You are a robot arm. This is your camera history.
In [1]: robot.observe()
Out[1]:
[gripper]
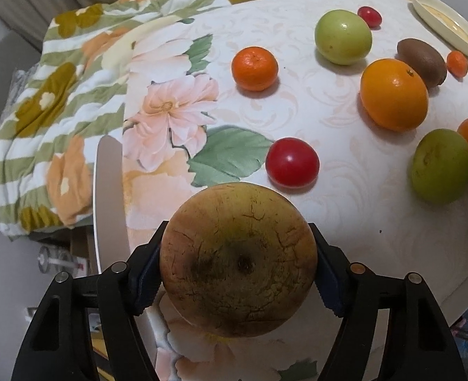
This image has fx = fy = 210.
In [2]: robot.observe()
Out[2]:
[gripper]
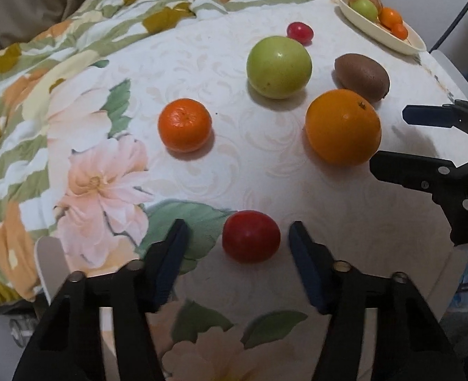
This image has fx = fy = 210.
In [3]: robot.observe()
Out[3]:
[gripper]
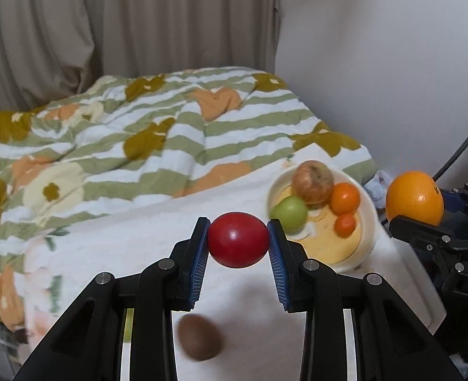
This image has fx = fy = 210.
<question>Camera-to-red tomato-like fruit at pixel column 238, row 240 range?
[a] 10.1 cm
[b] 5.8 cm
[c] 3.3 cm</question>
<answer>[a]</answer>
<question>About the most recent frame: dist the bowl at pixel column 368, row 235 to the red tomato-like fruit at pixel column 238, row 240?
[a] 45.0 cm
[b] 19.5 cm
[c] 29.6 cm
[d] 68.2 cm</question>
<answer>[c]</answer>
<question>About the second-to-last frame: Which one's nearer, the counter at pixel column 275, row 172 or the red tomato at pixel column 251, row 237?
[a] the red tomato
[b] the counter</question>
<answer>[a]</answer>
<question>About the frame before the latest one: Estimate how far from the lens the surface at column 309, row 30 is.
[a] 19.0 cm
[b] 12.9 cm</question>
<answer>[a]</answer>
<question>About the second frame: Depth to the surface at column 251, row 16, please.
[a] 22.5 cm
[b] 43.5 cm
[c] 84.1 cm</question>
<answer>[a]</answer>
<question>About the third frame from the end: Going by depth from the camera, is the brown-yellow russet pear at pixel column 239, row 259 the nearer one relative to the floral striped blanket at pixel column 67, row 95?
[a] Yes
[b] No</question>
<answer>[a]</answer>
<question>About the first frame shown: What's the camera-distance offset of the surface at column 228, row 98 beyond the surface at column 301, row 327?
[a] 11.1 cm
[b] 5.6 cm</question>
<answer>[b]</answer>
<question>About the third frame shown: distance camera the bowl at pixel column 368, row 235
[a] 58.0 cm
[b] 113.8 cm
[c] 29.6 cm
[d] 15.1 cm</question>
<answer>[c]</answer>
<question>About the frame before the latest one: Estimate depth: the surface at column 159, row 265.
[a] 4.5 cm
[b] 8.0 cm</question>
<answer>[b]</answer>
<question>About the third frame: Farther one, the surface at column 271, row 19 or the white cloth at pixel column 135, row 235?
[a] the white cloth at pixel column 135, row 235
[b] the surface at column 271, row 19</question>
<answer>[b]</answer>
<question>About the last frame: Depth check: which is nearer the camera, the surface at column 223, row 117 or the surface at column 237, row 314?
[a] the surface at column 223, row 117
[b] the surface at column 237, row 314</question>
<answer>[b]</answer>
